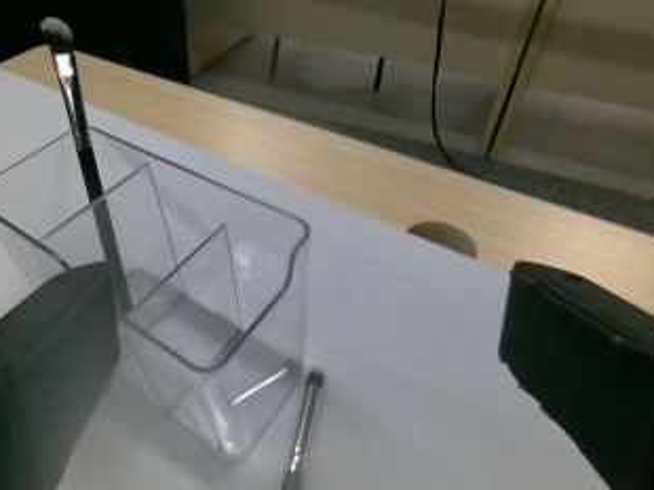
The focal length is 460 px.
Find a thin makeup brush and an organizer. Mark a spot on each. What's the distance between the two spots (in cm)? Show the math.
Thin makeup brush: pixel (58, 32), depth ≈ 19.1 cm
Organizer: pixel (212, 248), depth ≈ 18.9 cm
Difference across the image ≈ 11.2 cm
Depth difference = 19.1 − 18.9 = 0.2 cm
Distance = √(difference across the image² + depth difference²) = √(11.2² + 0.2²) = 11.2 cm
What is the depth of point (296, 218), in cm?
16.3
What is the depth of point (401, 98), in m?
1.650
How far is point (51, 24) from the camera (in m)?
0.192
